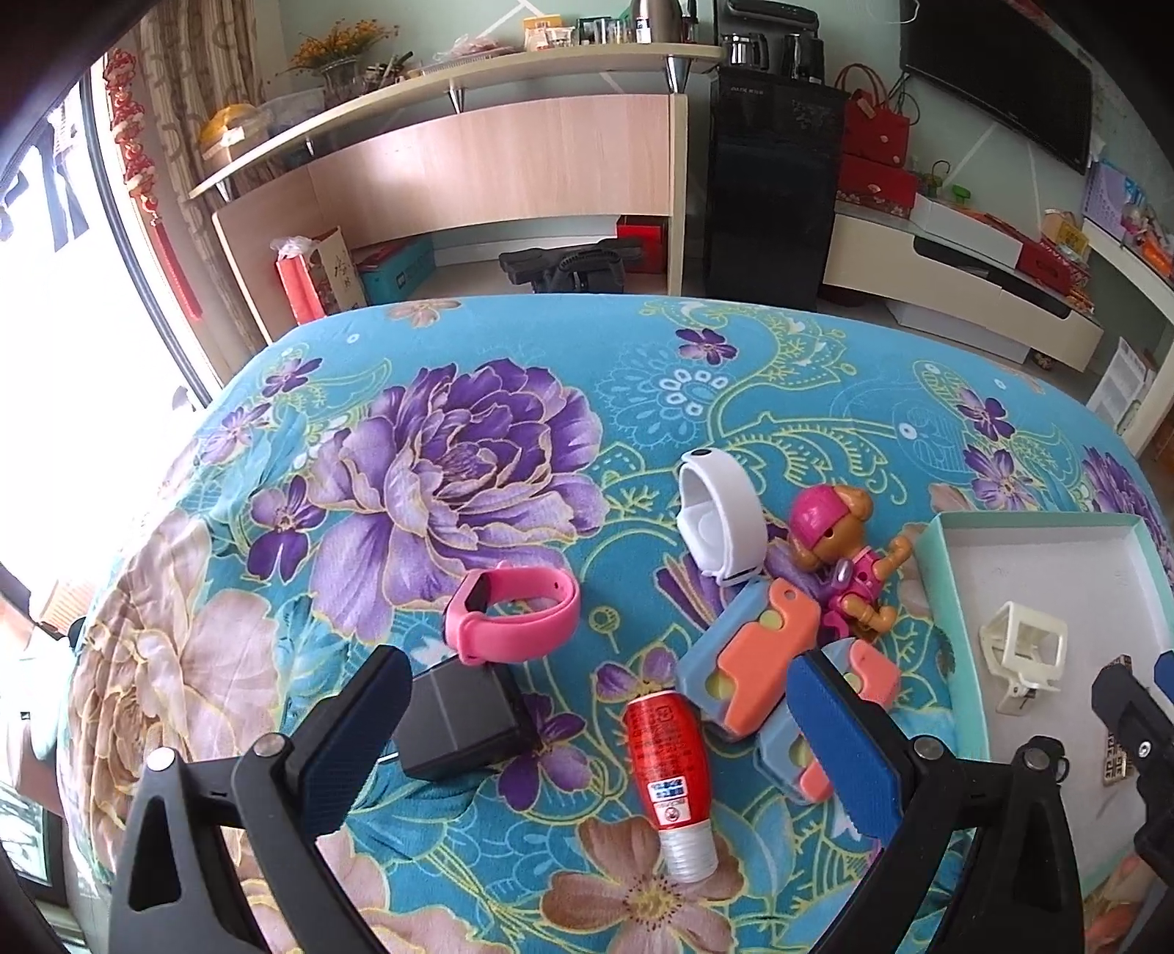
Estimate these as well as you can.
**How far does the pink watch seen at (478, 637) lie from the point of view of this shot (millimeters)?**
150 millimeters.

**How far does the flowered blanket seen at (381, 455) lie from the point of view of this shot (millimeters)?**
265 millimeters.

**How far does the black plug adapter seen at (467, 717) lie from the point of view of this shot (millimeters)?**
146 millimeters.

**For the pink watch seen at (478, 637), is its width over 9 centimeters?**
Nope.

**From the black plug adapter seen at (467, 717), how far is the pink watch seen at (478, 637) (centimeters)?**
3.1 centimeters.

